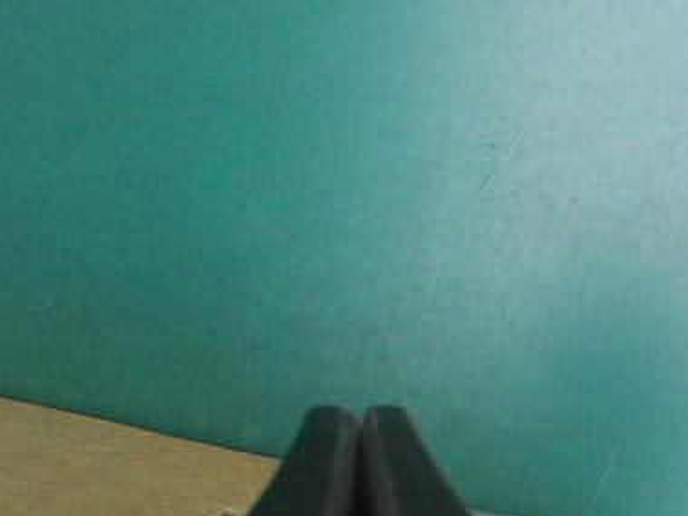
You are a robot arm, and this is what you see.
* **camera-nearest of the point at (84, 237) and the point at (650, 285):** point at (650, 285)
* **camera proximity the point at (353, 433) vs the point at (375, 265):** point at (353, 433)
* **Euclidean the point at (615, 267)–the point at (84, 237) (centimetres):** 19.0
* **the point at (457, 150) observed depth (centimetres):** 29.7
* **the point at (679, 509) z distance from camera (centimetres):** 27.3
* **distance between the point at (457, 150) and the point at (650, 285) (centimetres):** 7.4
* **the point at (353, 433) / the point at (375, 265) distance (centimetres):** 19.7
